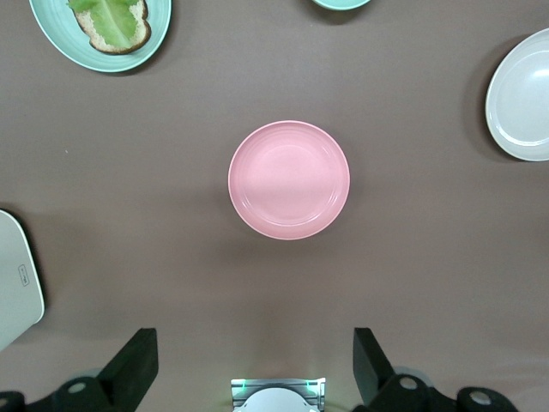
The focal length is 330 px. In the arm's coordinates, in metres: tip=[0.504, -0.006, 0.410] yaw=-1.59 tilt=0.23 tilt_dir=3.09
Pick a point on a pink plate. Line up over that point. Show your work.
Pink plate: at (288, 171)
Going straight down, the gripper lands at: (272, 170)
Gap right in the image ≈ 0.028 m
Gap up in the image ≈ -0.001 m
Image right, in the arm's axes = (cos(yaw), sin(yaw)) = (cos(-1.59), sin(-1.59)) = (-0.019, -1.000)
Image up, in the arm's axes = (-sin(yaw), cos(yaw)) = (1.000, -0.019)
Move = gap right * image right + gap up * image up = 0.028 * (-0.019, -1.000) + (-0.001) * (1.000, -0.019) = (-0.002, -0.028) m
Target = tip + move = (0.504, -0.006) + (-0.002, -0.028) = (0.502, -0.034) m
Distance to move = sqrt((-0.002)^2 + (-0.028)^2) = 0.028 m
Already lined up (within 0.02 m)? 0.028 >= 0.02, so no
